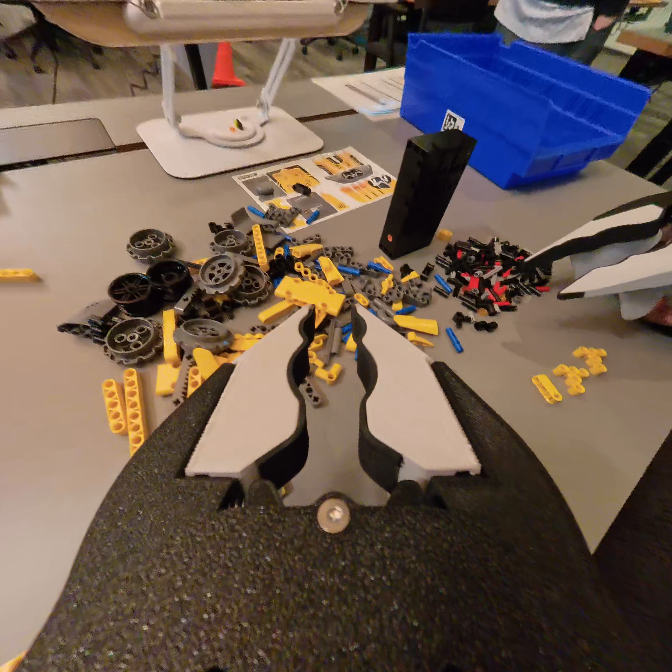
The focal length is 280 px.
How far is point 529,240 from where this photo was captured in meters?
0.338

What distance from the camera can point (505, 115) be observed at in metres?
0.357

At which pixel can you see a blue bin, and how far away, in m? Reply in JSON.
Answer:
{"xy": [516, 120], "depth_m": 0.348}

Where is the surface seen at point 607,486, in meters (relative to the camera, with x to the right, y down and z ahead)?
(0.182, 0.101, 0.189)

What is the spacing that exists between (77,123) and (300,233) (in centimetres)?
37.4

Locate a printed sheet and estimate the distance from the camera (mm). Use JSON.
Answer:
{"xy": [316, 185], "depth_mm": 361}

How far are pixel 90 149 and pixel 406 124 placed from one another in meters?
0.479

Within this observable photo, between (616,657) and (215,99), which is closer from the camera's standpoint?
(616,657)

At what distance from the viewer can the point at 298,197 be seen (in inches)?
13.48

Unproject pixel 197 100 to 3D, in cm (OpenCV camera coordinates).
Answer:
(-22.9, -38.9, 46.7)

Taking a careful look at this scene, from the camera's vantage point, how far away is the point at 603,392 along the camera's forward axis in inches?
9.03

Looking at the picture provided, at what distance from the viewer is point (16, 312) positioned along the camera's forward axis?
8.59 inches

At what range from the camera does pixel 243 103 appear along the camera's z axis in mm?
480

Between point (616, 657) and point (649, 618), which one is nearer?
point (616, 657)

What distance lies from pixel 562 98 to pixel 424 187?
44.5 cm

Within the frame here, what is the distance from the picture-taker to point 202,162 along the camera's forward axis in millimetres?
358

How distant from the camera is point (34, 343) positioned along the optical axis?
8.10 inches

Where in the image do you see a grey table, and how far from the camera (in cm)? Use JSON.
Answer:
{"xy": [72, 225], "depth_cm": 27.8}

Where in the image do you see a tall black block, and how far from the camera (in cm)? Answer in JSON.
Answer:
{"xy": [421, 196], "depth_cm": 24.2}

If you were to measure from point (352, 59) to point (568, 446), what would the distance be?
13.583 ft
